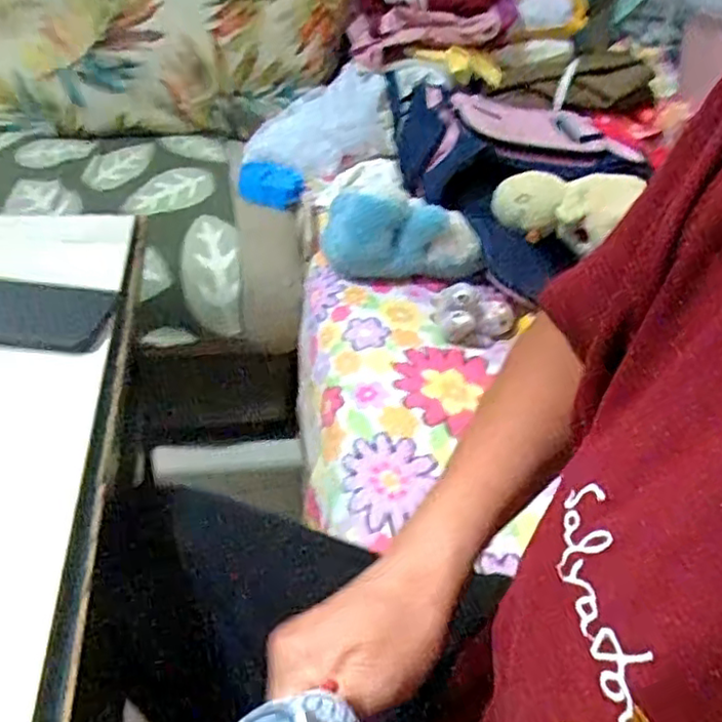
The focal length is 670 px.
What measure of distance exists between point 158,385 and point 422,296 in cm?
43.5

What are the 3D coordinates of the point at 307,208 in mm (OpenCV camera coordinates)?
(-89, -251, 1104)

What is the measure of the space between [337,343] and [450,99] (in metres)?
0.547

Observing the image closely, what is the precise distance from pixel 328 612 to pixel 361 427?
1.285 feet

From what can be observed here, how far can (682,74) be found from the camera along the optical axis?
54.44 inches

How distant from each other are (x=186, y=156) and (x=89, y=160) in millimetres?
172

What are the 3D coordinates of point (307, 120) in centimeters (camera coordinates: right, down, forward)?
(-9.5, -42.5, 118.4)

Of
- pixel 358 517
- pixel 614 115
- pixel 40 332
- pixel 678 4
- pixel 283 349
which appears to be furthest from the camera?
pixel 678 4

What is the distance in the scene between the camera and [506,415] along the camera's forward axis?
0.373 m

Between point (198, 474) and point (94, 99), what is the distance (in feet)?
2.259

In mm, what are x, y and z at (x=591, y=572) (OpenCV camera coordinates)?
(72, 66, 210)

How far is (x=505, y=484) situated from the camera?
340mm

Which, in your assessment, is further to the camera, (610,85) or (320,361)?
(610,85)

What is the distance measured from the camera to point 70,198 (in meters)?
1.028

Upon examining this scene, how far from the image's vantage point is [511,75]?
127.6 centimetres

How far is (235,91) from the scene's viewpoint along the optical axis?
4.023 ft

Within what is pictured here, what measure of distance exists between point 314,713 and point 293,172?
1.017 meters

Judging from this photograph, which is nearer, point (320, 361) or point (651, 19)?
point (320, 361)

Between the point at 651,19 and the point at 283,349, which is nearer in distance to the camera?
the point at 283,349

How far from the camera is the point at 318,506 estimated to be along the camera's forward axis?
728mm

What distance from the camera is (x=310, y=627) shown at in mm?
296

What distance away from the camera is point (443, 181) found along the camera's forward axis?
3.201ft

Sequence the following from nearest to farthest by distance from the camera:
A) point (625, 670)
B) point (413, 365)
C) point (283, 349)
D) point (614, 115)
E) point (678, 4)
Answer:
point (625, 670) → point (413, 365) → point (283, 349) → point (614, 115) → point (678, 4)
